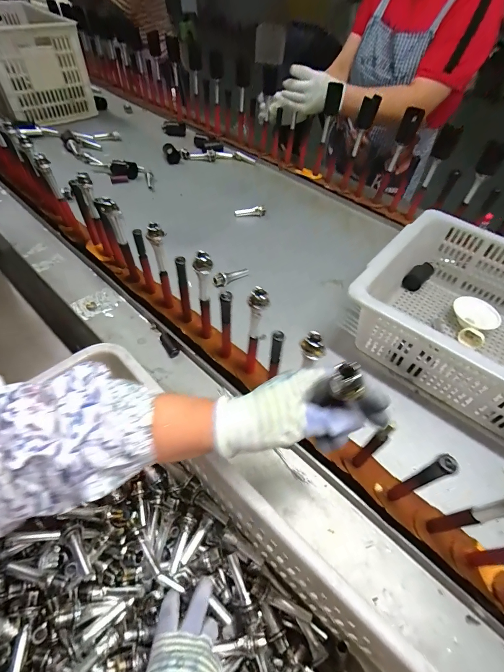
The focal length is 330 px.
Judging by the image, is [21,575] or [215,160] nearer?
[21,575]

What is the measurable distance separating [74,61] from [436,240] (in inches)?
60.91

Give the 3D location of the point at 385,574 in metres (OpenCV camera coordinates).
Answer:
(0.160, 0.286, 0.393)

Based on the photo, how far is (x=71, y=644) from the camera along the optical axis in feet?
1.239

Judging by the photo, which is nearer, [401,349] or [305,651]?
[305,651]

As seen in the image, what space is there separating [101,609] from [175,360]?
34.8cm

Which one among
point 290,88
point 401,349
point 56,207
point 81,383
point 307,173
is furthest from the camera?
point 307,173

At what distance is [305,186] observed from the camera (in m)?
1.037

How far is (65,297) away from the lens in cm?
66.1

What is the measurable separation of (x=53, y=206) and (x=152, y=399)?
774 mm

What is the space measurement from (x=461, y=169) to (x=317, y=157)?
413 mm

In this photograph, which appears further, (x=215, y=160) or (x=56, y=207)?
(x=215, y=160)

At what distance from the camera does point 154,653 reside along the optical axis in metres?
0.356

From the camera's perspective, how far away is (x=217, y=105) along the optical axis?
1.236m

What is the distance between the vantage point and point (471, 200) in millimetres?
776

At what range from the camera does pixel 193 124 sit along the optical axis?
1.366 meters

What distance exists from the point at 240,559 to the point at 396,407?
335 millimetres

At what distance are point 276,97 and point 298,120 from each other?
0.315ft

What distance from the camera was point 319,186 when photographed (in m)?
1.044

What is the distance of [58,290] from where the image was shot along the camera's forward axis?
673mm

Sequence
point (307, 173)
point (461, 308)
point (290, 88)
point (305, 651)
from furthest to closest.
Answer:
point (307, 173) → point (290, 88) → point (461, 308) → point (305, 651)

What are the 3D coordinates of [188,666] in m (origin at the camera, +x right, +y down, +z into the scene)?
(-0.067, 0.348, 0.345)

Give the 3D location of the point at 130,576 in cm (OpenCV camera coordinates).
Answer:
(-16.2, 32.0, 43.7)
